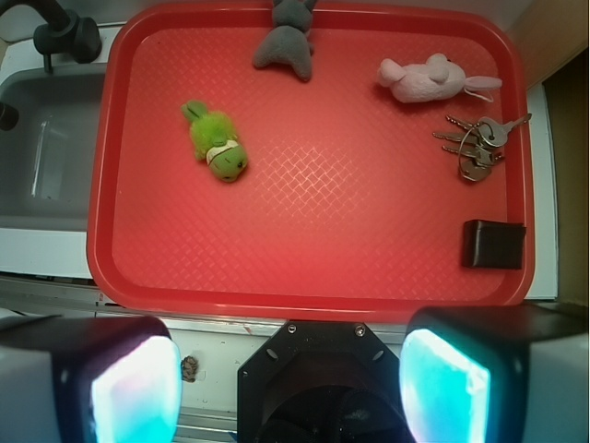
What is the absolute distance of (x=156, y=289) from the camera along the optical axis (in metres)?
0.287

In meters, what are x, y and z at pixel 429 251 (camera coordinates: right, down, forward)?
(0.142, 0.024, 0.286)

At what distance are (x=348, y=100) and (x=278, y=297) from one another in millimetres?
206

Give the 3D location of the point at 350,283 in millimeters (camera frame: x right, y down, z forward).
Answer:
(66, 54, 286)

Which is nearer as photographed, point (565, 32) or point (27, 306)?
point (565, 32)

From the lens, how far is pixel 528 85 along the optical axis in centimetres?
27.7

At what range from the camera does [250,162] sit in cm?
29.7

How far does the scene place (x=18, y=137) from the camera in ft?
1.021

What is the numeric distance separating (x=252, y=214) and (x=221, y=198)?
0.033 metres

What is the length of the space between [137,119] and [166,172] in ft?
0.212

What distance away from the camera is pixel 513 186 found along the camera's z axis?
0.919 feet

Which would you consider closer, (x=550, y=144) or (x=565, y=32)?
(x=565, y=32)

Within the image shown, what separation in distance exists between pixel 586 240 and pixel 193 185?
382mm

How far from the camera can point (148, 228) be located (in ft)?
0.962

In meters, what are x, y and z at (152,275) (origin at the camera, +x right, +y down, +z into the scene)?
(-0.123, 0.048, 0.289)

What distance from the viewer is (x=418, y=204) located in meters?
0.290

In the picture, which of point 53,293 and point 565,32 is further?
point 53,293

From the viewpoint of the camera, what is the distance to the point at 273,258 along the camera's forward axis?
289 millimetres

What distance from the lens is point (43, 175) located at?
0.307 meters

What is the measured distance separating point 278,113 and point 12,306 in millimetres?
344

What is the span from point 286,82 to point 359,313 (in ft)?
0.769
